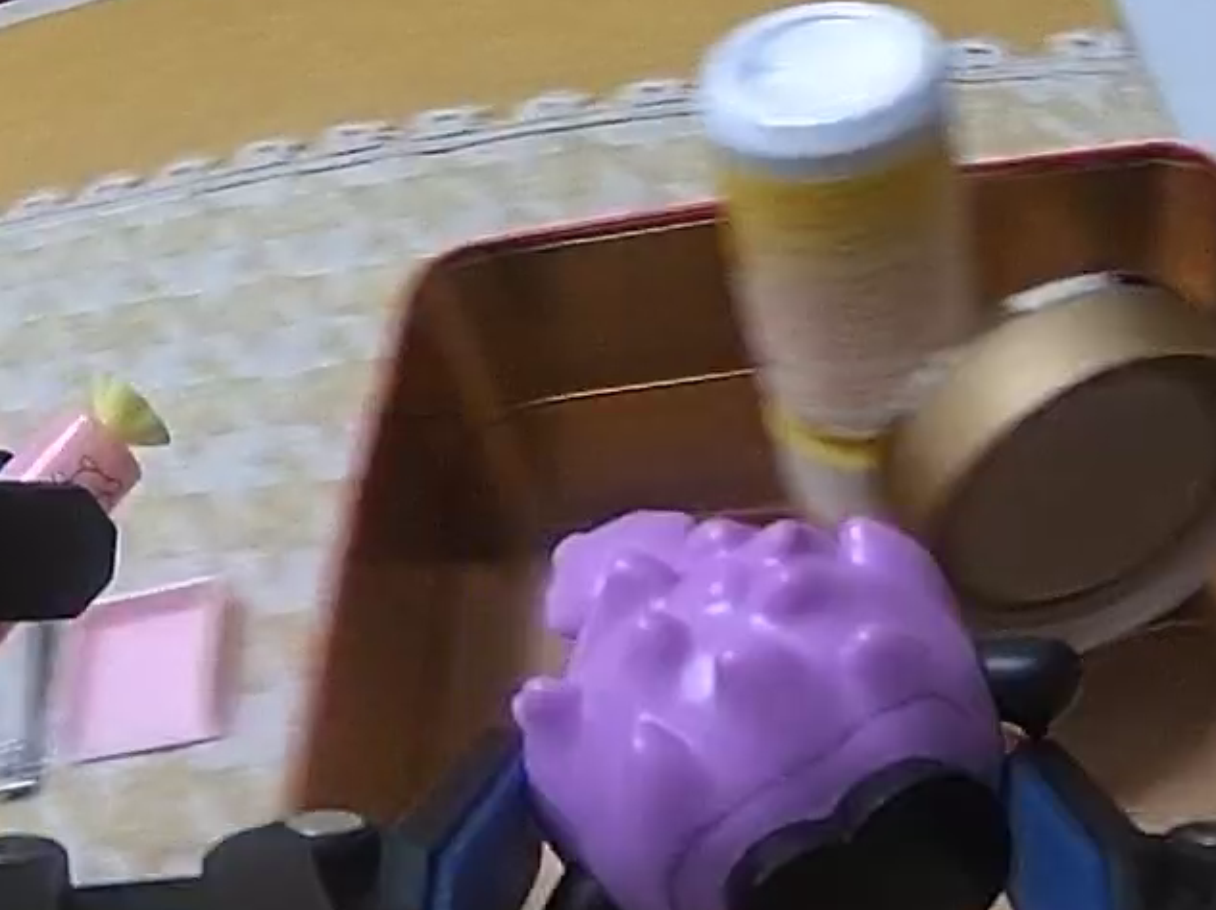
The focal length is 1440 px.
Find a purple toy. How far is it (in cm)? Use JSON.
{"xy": [759, 747], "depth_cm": 12.2}
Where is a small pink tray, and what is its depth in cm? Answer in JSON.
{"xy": [139, 669], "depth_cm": 32.5}
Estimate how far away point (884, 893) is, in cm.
12.5
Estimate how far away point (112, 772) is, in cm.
30.8
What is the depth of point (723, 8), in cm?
49.1
